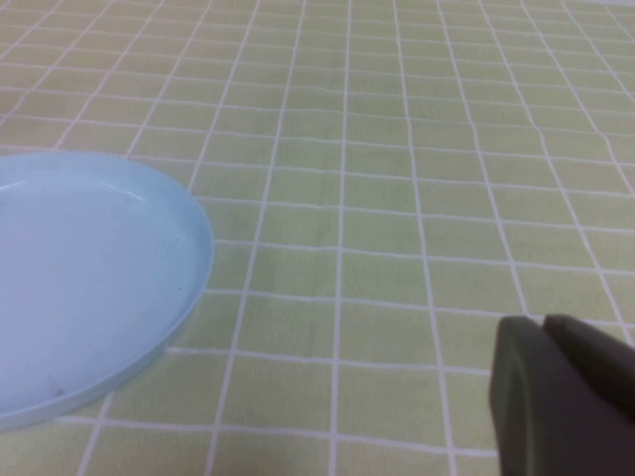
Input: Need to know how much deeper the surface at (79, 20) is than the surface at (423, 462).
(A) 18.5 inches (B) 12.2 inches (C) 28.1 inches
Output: (B)
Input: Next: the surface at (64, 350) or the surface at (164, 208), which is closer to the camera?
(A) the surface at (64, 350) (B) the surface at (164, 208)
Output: (A)
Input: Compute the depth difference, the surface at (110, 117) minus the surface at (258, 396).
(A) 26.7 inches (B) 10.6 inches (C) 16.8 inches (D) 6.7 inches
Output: (D)
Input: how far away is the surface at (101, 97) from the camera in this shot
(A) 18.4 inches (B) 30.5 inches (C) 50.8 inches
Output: (A)
